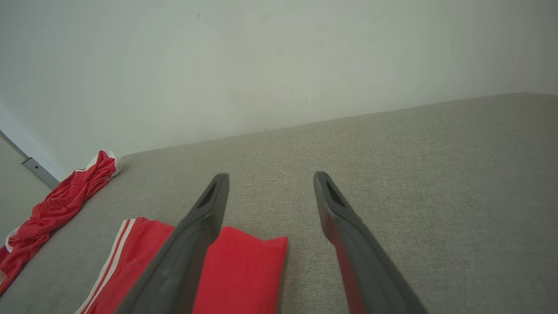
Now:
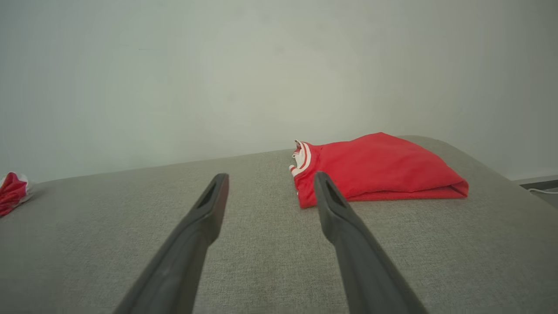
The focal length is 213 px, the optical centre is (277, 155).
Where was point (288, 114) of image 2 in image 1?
[356, 74]
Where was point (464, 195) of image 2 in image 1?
out of view
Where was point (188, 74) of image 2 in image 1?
[243, 39]
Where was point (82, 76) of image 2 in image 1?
[145, 53]
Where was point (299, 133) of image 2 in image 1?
[368, 95]
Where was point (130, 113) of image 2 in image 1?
[191, 86]
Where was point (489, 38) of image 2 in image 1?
out of view
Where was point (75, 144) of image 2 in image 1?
[148, 119]
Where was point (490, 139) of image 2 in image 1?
out of view
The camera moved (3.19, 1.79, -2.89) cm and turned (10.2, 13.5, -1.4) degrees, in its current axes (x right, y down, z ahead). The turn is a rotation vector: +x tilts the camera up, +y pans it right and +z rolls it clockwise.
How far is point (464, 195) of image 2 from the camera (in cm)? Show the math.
Same point in image 1: out of view, so can't triangulate
Estimated depth: about 24.9 cm
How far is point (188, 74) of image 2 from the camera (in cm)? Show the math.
Same point in image 1: (243, 39)
Lens distortion: small
With the camera's turn undone = (243, 39) rotated by (-10.2, -13.5, 1.4) degrees = (196, 77)
Parallax in x = 196 - 188 = 8 px, too small to triangulate
Estimated depth: about 51.5 cm
